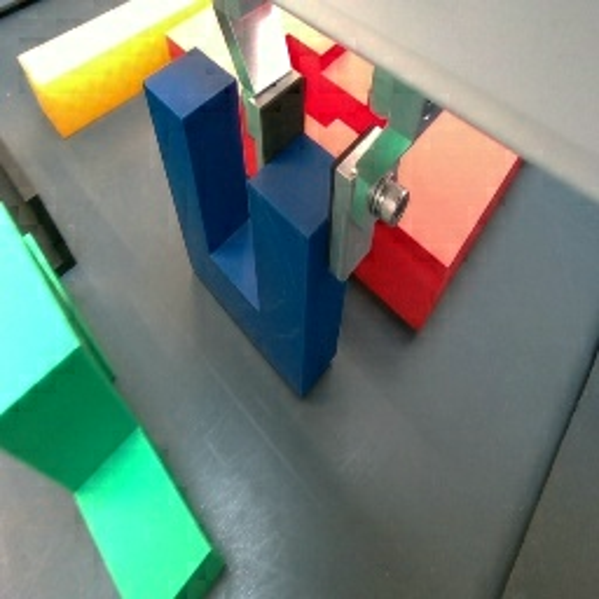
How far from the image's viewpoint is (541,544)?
0.167 m

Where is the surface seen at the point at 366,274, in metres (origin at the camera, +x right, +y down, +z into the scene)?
(0.046, -0.011, 0.229)

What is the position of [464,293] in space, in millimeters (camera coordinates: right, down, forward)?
(113, -3, 239)

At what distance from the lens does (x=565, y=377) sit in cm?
21.6

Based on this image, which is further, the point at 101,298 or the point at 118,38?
the point at 118,38

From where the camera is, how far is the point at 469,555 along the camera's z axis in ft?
0.578

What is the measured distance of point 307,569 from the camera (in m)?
0.172

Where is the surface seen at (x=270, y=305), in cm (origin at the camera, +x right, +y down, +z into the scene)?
(-1.1, 0.2, 18.3)

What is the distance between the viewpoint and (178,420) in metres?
0.200

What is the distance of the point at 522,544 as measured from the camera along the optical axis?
171mm

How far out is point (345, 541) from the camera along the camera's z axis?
17.7cm

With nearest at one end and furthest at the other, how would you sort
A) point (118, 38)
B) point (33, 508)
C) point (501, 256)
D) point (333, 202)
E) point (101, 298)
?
point (333, 202) < point (33, 508) < point (101, 298) < point (501, 256) < point (118, 38)

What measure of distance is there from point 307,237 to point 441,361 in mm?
130

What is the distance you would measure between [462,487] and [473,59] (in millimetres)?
175

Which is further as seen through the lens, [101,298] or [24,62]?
[24,62]

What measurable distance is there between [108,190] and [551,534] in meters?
0.311

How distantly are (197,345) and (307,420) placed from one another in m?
0.074

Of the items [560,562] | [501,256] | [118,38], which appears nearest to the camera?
[560,562]

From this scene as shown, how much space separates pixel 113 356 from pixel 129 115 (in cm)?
17.2

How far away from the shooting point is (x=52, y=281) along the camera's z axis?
0.557 feet

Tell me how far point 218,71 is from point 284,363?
0.119 meters

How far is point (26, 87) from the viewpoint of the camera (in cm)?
31.9

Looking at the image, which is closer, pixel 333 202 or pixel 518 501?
pixel 333 202
